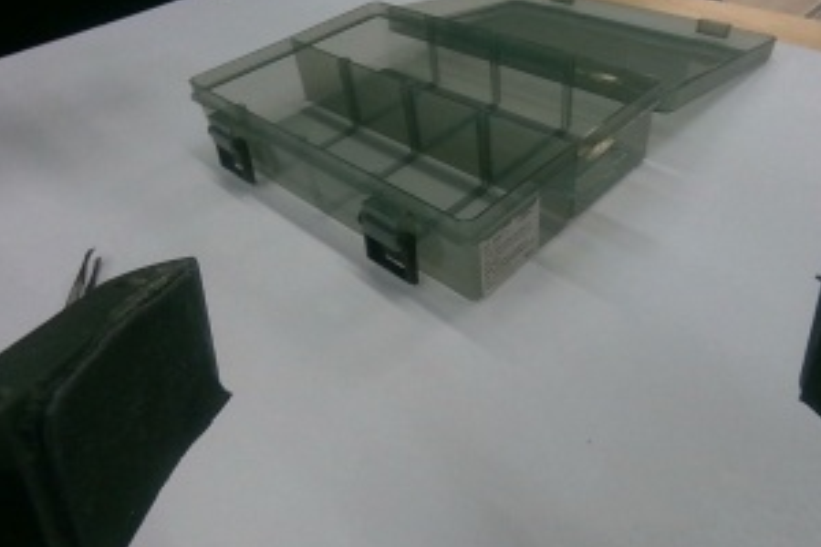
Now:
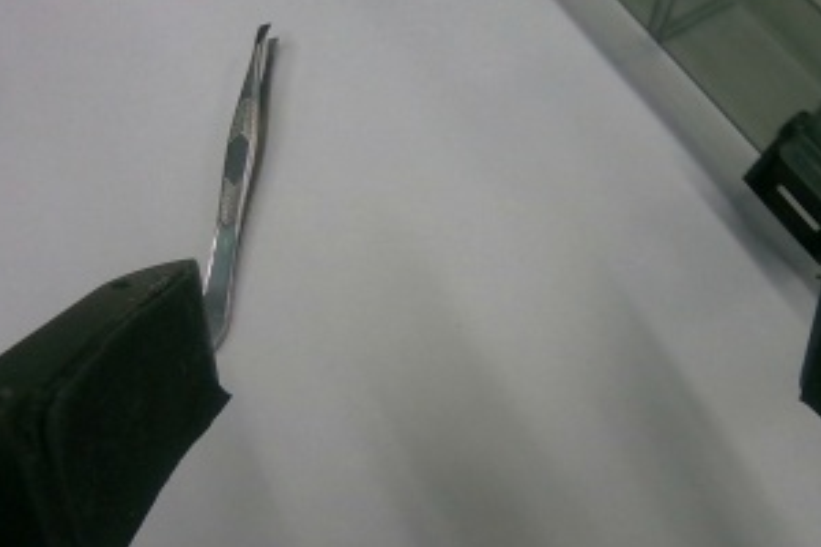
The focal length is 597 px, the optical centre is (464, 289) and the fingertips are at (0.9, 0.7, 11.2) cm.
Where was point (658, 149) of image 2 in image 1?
[329, 260]
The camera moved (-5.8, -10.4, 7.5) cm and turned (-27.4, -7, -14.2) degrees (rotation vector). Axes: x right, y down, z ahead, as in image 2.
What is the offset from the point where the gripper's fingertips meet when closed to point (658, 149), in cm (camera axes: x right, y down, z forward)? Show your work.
Same point in image 1: (329, 260)
Lens distortion: small
Corrected for the turn = (329, 260) rotated by (27.4, 7, 14.2) degrees = (441, -81)
Shift in y = -81 - 149 = -230 px
Pixels from centre = -81 - 289 = -370 px
Depth = (focal length * move down - pixels from centre * move ahead) / shift = (597 * (-10.4) - (-370) * 7.5) / (-230) = (-6208.8 - (-2775)) / (-230) = -3433.8 / (-230) = 14.9 cm
Right of the camera = (x - centre x) * depth / focal length = (658 - 464) * 14.9 / 597 = 4.8 cm
Down from the camera = (y - centre y) * depth / focal length = (149 - 289) * 14.9 / 597 = -3.5 cm
Offset = (right, down, depth) - fingertips = (4.8, -3.5, 14.9) - (0.9, 0.7, 11.2) = (3.9, -4.2, 3.7) cm
Between the fingers? no
